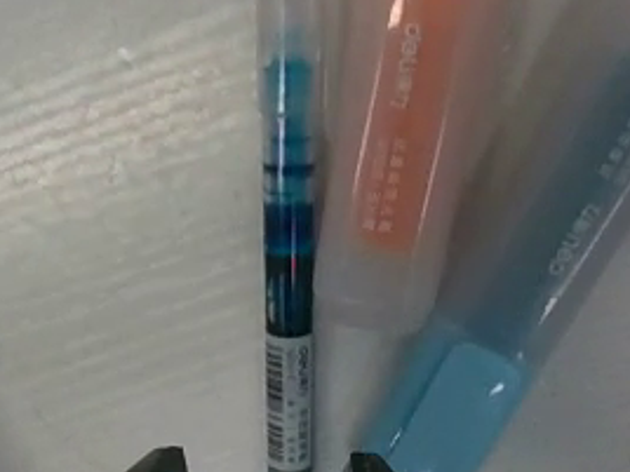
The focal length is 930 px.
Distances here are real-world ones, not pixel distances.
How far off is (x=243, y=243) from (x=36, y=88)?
4.9 cm

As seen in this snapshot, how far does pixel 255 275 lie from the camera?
186mm

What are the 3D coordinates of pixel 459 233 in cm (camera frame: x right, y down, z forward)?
(2.7, 0.0, 17.8)

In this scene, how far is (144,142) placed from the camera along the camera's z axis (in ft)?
0.595

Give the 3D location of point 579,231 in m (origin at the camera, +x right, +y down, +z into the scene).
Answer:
(0.047, -0.001, 0.167)

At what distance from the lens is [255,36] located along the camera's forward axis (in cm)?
17.4

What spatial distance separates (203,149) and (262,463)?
0.068 metres

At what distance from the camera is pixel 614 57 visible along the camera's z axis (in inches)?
6.58

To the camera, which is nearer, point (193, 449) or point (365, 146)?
point (365, 146)

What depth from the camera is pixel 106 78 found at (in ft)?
0.588

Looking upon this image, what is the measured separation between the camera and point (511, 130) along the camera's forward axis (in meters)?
0.174

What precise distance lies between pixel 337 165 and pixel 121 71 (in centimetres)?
4.5

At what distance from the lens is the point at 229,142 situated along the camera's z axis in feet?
0.590

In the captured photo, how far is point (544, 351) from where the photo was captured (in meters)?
0.175

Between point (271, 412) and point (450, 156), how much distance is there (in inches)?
2.49
